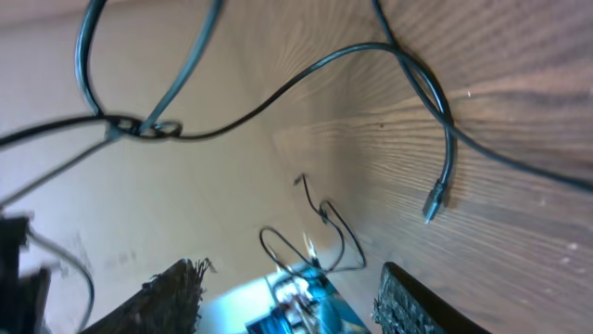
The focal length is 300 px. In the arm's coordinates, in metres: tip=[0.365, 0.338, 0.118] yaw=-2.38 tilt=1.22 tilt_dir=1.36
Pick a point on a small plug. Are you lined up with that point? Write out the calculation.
Small plug: pixel (435, 199)
Spot straight below the gripper: (582, 144)
Error right in the image: about -0.030 m
Error up in the image: about -0.101 m
Image right, in the arm's axes = (cos(yaw), sin(yaw)) = (cos(-2.38), sin(-2.38)) = (-0.724, -0.690)
Image up, in the arm's axes = (-sin(yaw), cos(yaw)) = (0.690, -0.724)
Move = error right * image right + error up * image up = -0.030 * (-0.724, -0.690) + (-0.101) * (0.690, -0.724) = (-0.048, 0.094) m
New position = tip + move = (0.365, 0.338) + (-0.048, 0.094) = (0.317, 0.432) m
Length of the move = sqrt((-0.048)^2 + 0.094^2) = 0.106 m
Lined up (within 0.02 m)? 0.106 >= 0.02, so no
